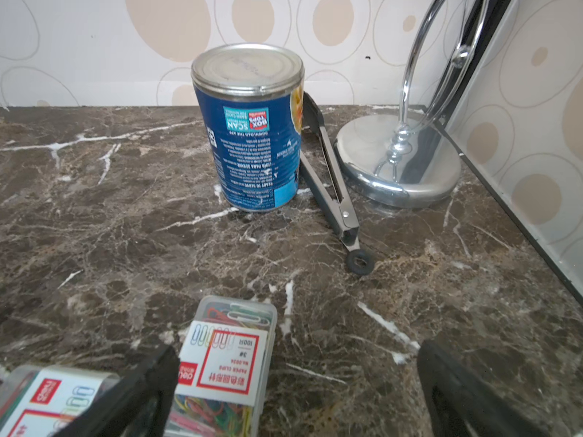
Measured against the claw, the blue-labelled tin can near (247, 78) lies left.
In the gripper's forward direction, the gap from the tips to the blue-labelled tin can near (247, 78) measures 132 millimeters.
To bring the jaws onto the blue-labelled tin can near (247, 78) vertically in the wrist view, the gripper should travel 93 millimeters up.
